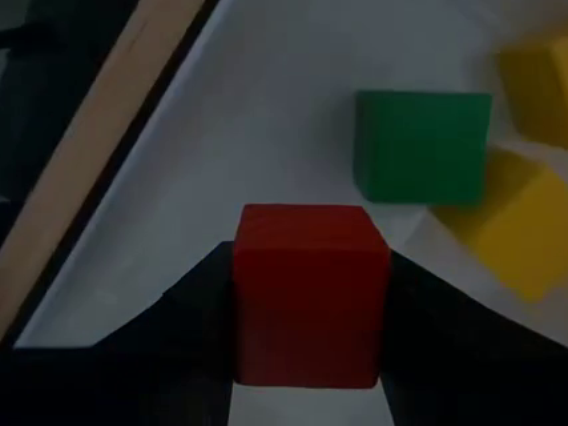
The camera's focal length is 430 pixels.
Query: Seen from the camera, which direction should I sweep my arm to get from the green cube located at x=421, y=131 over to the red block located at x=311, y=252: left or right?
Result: Left.
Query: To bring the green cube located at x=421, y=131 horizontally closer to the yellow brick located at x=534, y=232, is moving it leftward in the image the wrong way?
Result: Yes.
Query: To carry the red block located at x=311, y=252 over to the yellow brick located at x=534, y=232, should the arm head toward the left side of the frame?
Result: No.
